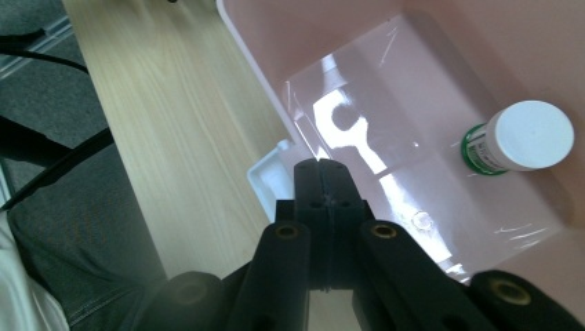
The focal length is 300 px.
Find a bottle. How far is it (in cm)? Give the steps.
Location: (523, 142)
Opposite edges: (511, 107), (522, 170)
Span in pixels = sqrt((522 - 511)^2 + (170 - 107)^2) = 64 px
Real span: about 3.7 cm
Distance from the camera = focal length * real span / span in pixels = 300 * 3.7 / 64 = 17.3 cm
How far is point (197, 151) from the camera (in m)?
0.262
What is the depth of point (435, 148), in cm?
23.0
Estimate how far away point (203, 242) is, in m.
0.249
